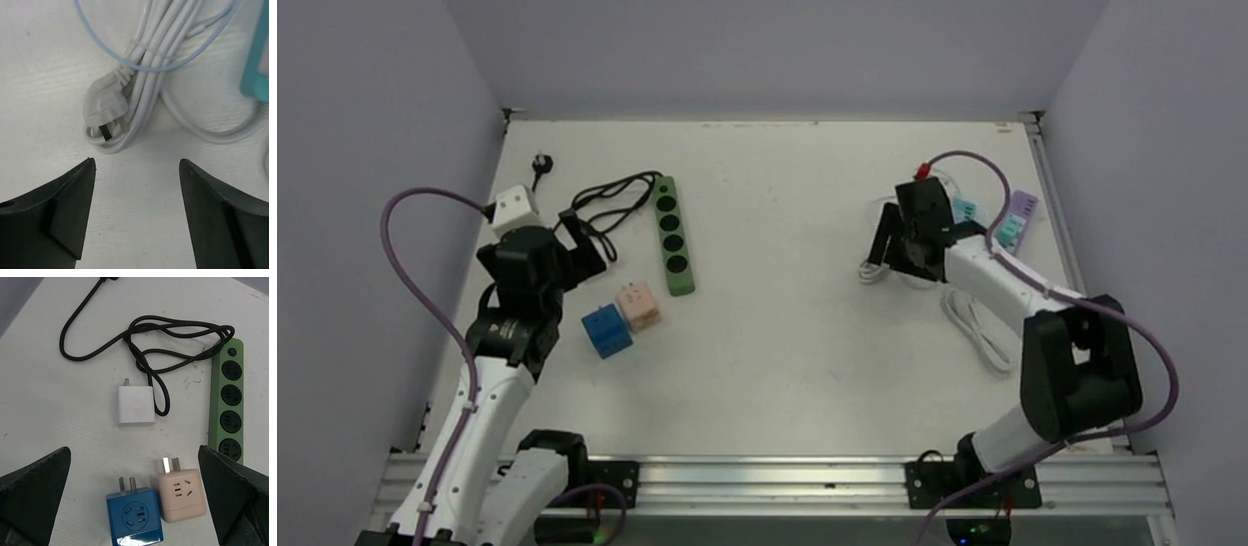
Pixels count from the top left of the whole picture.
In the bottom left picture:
1. left/right distance from the fingertips to the green strip at (227, 411)
Measure in cm. Round it.
13 cm to the right
2. How far in front of the tool tip does the green strip at (227, 411) sit along the gripper's pointing direction, ignoring sideways offset (cm)? Round it.
15 cm
3. Tool tip moves 6 cm along its heading. Still short of the white charger at (136, 404) afterwards?
yes
4. How far are the tips of the gripper jaws from the blue cube at (134, 518) (cm)? Round it.
14 cm
